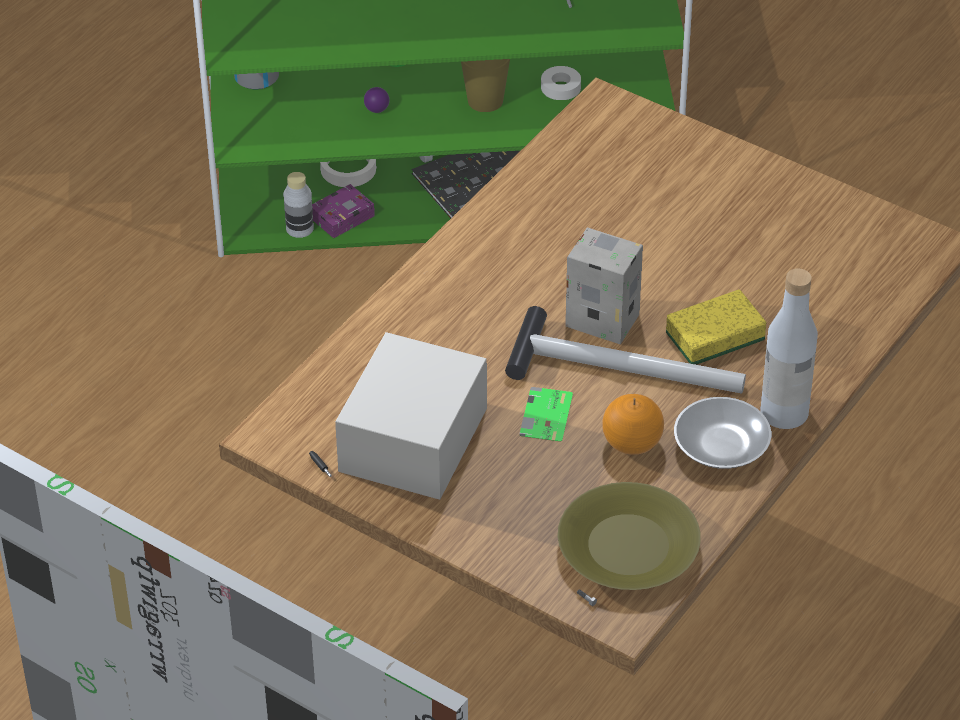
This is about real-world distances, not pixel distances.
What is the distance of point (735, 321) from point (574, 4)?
112.0 centimetres

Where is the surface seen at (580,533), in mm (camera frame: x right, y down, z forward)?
(120, 207, 3280)

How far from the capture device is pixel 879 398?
4393 millimetres

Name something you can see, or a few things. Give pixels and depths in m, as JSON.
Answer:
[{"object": "card", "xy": [546, 414], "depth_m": 3.431}]

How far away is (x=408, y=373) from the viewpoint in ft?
11.013

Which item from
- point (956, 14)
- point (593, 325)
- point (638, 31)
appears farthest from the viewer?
point (956, 14)

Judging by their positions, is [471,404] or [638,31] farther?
[638,31]

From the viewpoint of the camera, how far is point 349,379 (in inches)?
136.87

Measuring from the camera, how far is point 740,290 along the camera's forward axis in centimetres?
354.2

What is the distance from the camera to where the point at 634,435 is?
131.33 inches

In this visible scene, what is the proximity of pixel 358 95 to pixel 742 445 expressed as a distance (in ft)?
4.740

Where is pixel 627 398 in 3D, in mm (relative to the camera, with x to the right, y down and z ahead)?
(180, 47, 3356)

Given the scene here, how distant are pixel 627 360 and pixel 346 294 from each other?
118.1cm

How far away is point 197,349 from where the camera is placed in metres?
4.479

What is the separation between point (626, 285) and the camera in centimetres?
345.7

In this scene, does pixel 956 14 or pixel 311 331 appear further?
pixel 956 14

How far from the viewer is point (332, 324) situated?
14.824 feet

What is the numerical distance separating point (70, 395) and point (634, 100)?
1113mm
